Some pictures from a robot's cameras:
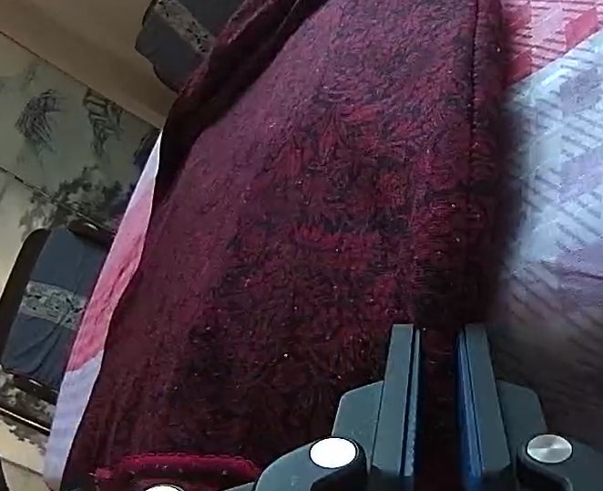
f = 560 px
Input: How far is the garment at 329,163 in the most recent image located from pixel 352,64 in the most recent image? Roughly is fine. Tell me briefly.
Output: About 6 centimeters, straight-line.
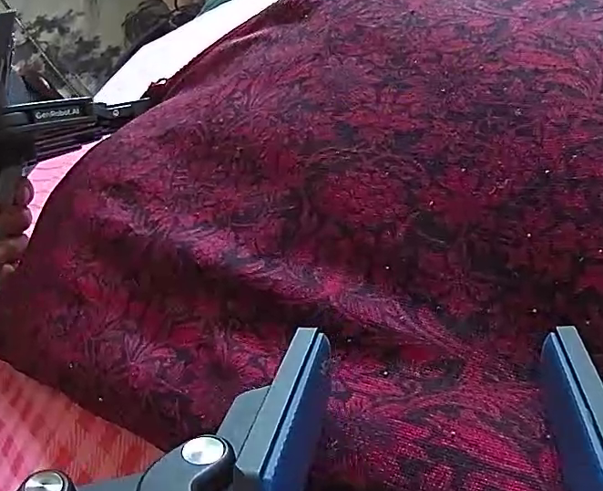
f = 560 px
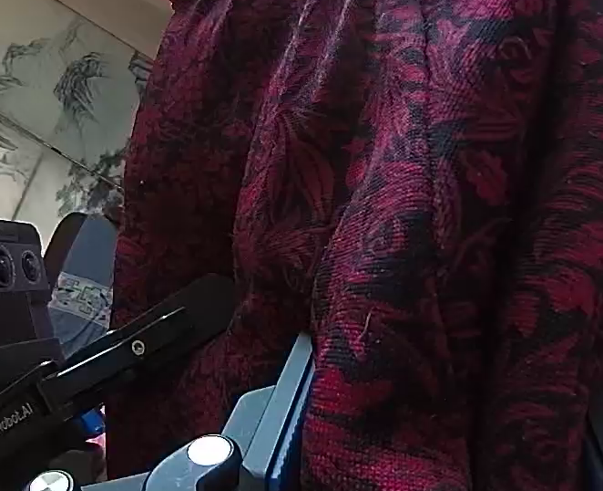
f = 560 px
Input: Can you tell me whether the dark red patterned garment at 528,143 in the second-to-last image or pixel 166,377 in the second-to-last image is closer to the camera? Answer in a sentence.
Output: I'd say the dark red patterned garment at 528,143 in the second-to-last image.
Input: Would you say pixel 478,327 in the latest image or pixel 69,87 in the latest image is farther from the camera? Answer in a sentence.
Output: Pixel 69,87 in the latest image is further away.
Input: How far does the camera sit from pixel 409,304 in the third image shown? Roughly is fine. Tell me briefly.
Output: About 9 centimeters from the camera.
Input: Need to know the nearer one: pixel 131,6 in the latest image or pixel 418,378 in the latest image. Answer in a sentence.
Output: The nearer one is pixel 418,378 in the latest image.
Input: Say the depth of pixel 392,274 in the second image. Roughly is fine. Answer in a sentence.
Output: I'd say 15 centimeters.
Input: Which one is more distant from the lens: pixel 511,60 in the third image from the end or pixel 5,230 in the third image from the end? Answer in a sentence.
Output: Pixel 5,230 in the third image from the end lies farther out.
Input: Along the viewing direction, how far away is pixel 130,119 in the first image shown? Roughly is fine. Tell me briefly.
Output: Estimated at 229 centimeters.
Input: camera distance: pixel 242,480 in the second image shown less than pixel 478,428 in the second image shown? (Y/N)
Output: Y
